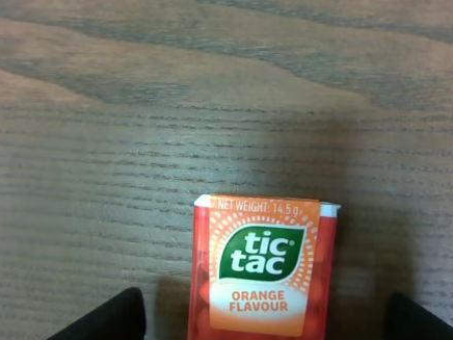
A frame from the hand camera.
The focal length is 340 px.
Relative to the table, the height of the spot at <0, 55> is 0.0 cm.
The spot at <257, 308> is 2.1 cm above the table.
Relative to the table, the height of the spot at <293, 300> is 2.1 cm.
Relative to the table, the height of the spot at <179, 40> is 0.0 cm.
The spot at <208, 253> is 2.0 cm above the table.
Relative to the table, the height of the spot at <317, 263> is 2.0 cm.
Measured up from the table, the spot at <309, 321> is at 2.0 cm.
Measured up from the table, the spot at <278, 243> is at 2.1 cm.
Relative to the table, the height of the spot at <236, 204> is 2.1 cm.
